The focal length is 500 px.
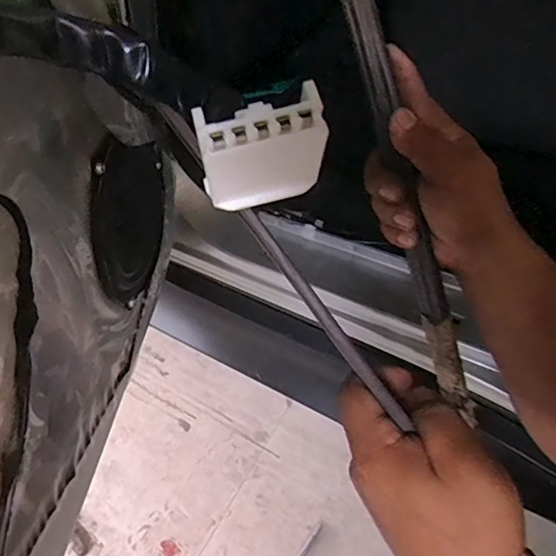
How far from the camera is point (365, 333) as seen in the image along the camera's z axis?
1.916 feet

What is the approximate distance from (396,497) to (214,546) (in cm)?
66.1

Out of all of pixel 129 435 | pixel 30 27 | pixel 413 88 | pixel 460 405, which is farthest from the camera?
pixel 129 435

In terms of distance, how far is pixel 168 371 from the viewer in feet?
3.432

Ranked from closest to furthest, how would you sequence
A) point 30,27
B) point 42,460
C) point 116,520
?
point 30,27 → point 42,460 → point 116,520

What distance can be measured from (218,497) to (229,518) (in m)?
0.038

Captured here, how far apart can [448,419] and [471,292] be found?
0.459ft

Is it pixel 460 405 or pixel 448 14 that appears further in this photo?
pixel 460 405

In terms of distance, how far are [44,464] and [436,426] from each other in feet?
0.784

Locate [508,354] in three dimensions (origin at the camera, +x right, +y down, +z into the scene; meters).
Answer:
(0.178, 0.058, 0.418)

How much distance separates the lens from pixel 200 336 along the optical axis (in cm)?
68.2

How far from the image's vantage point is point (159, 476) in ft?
2.950

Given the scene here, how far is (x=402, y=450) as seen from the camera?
0.285 meters

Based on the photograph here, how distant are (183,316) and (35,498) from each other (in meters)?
0.388

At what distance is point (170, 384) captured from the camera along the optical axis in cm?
102.7

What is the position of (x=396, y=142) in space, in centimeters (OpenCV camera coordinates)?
(8.4, -9.6, 35.9)

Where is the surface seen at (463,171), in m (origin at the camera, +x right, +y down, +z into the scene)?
(0.125, -0.073, 0.349)

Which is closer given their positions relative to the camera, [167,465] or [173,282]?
[173,282]

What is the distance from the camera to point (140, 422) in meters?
0.966

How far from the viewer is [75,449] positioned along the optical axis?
34.9cm

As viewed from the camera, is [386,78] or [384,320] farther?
[384,320]

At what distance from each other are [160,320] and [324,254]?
0.249 meters

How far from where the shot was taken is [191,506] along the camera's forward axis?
34.24 inches
